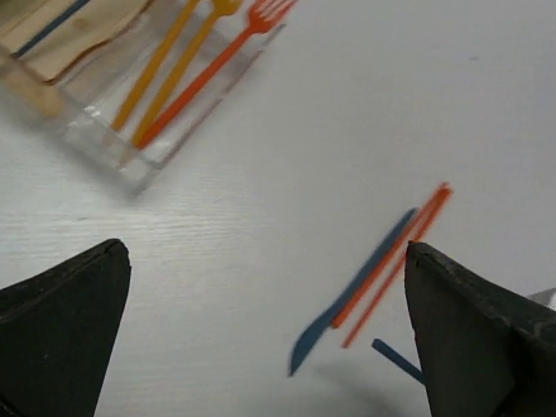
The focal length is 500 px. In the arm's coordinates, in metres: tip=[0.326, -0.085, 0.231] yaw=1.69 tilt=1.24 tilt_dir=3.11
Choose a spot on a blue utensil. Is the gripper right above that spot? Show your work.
Blue utensil: pixel (312, 334)
Going straight down, the gripper lands at: (146, 313)
Error right in the image ≈ 0.128 m
Error up in the image ≈ -0.009 m
Image right, in the arm's axes = (cos(yaw), sin(yaw)) = (cos(1.69), sin(1.69)) = (-0.119, 0.993)
Image up, in the arm's axes = (-sin(yaw), cos(yaw)) = (-0.993, -0.119)
Move = error right × image right + error up × image up = 0.128 × (-0.119, 0.993) + (-0.009) × (-0.993, -0.119) = (-0.006, 0.128) m
Target = tip + move = (0.326, -0.085) + (-0.006, 0.128) = (0.320, 0.043) m
Distance to move = √((-0.006)² + 0.128²) = 0.128 m
Lined up (within 0.02 m)? 0.128 ≥ 0.02, so no
